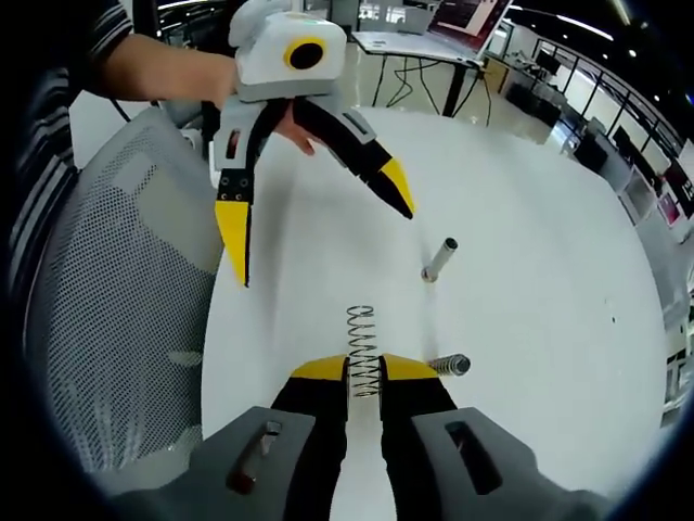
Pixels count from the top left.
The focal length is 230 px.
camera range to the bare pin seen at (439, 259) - 19 centimeters
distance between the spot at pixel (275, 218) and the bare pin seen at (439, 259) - 18 centimeters
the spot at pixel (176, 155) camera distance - 17 centimeters
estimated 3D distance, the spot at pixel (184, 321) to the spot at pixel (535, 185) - 58 centimeters
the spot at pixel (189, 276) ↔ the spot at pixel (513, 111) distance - 462 centimeters
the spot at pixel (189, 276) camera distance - 19 centimeters
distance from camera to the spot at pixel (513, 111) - 271 centimeters
